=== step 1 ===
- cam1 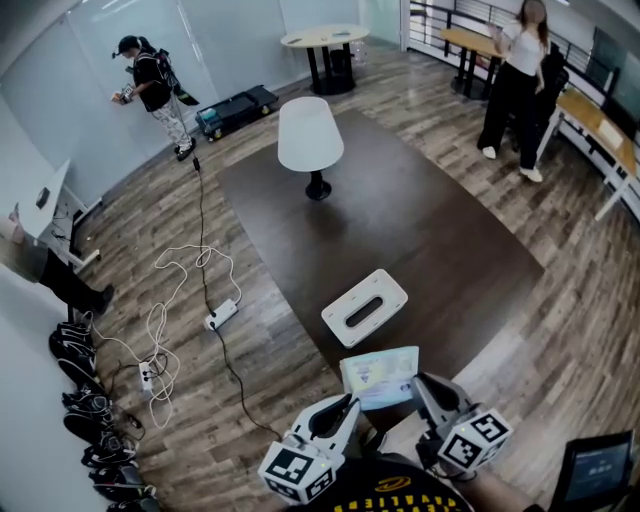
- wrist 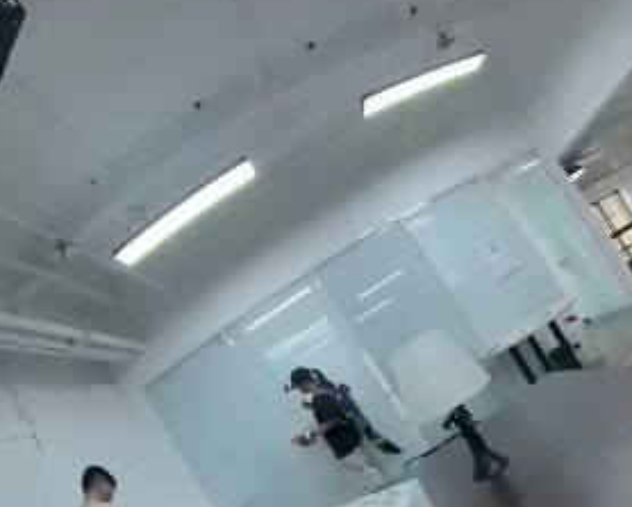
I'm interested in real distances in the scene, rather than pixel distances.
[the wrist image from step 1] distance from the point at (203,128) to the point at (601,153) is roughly 16.9 feet
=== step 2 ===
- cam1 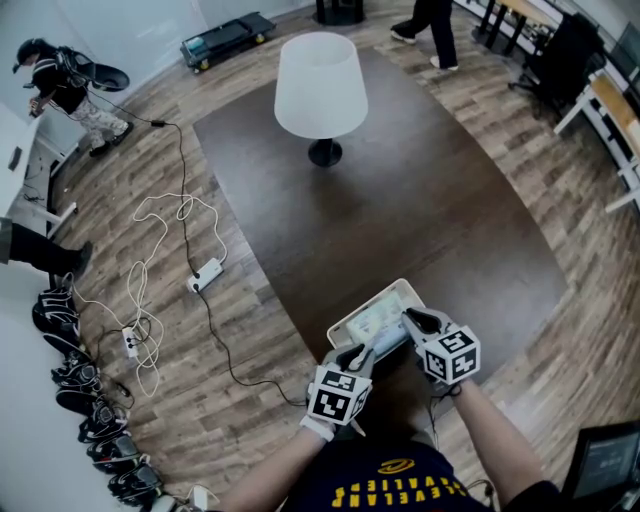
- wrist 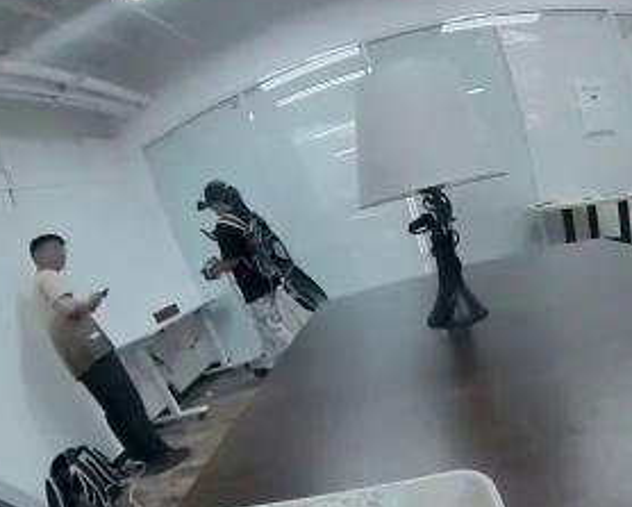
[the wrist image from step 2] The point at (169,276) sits 10.1 feet from the camera.
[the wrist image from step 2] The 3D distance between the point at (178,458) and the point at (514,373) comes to 7.3 feet.
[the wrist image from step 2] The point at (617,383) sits 0.7 feet from the camera.
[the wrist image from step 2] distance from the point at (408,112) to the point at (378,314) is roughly 1.2 feet
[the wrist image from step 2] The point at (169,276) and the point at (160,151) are 3.7 feet apart.
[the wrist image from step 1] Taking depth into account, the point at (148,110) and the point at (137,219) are 2.8 feet apart.
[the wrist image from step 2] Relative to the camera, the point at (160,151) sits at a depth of 10.4 feet.
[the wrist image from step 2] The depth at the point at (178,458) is 6.1 feet.
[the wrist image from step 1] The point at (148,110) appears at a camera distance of 8.6 feet.
